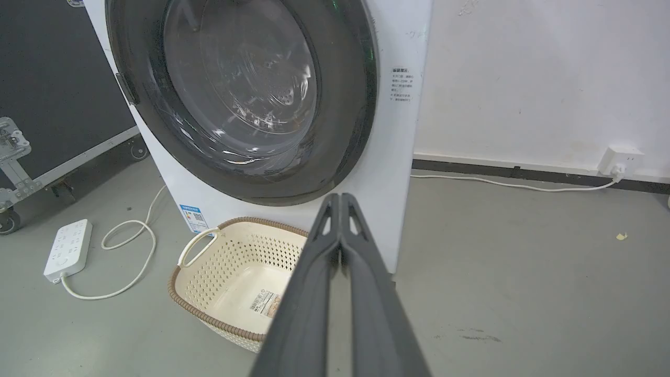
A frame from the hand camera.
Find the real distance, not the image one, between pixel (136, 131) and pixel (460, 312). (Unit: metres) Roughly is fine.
Roughly 1.47 metres.

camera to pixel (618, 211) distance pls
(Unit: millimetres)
Roughly 773 millimetres.

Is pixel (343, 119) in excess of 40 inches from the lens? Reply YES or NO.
NO.

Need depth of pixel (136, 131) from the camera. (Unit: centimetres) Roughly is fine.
Roughly 119 centimetres.

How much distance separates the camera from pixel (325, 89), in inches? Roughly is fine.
Roughly 15 inches.

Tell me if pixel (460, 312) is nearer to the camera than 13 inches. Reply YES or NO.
NO.

